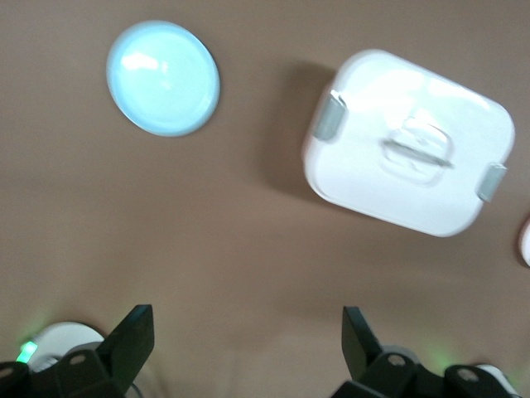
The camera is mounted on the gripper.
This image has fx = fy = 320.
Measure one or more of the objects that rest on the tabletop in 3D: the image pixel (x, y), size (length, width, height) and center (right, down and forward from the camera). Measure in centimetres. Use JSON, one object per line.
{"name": "light blue plate", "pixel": [161, 77], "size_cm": [19.2, 18.2, 1.7], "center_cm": [-18.0, -21.1, 57.8]}

